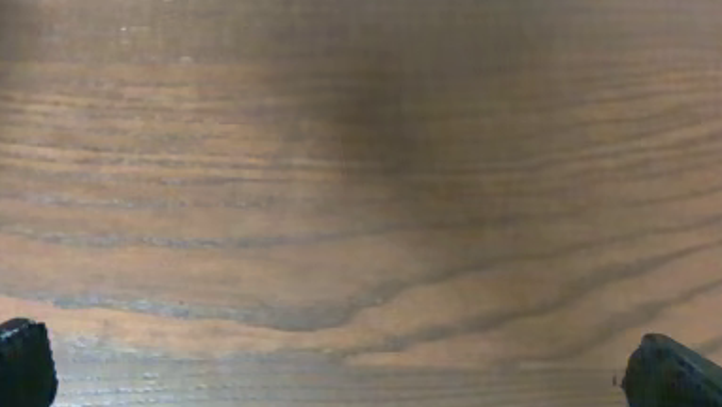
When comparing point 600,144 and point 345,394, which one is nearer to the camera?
point 345,394

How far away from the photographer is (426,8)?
299 millimetres

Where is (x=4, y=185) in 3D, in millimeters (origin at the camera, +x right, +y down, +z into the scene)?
(-154, -8, 256)

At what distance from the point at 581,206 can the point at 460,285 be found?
7.1cm

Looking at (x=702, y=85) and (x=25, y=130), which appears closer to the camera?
(x=25, y=130)

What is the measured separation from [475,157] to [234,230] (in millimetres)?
117

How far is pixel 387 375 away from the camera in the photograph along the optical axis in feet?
0.886

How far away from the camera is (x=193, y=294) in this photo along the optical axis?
262mm

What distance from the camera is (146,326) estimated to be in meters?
0.257

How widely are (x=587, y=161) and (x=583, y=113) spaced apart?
0.024m

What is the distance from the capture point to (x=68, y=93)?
0.266 metres

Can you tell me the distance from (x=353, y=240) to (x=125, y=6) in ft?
0.500

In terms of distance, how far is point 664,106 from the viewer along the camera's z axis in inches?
12.23

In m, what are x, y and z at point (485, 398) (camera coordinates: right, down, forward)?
(0.054, 0.084, 0.275)

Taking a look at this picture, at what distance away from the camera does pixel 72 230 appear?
258 mm

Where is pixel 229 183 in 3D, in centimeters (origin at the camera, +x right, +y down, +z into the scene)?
(-5.9, -0.9, 27.1)

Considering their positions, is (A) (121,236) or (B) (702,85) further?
(B) (702,85)

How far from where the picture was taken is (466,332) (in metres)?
0.278

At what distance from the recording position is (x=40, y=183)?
10.18 inches

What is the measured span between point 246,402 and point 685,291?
20.8 cm

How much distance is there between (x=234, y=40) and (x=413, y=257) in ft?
0.428

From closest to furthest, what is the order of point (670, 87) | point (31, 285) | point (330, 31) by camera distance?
point (31, 285) → point (330, 31) → point (670, 87)

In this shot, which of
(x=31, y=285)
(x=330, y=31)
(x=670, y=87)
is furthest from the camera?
(x=670, y=87)
